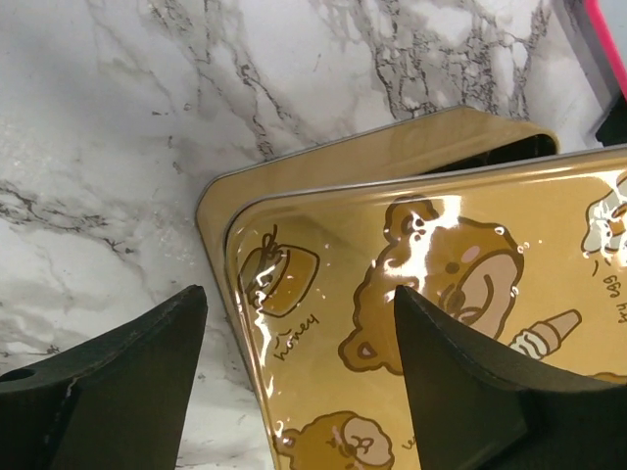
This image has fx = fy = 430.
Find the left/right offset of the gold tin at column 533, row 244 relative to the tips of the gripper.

right: 8.9cm

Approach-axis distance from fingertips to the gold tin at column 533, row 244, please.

2.0cm

